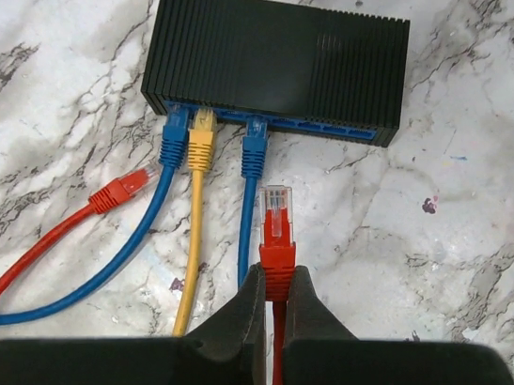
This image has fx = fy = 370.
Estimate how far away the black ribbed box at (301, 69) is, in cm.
19.9
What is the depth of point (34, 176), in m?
0.213
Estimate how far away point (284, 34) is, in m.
0.201
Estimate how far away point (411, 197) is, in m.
0.219
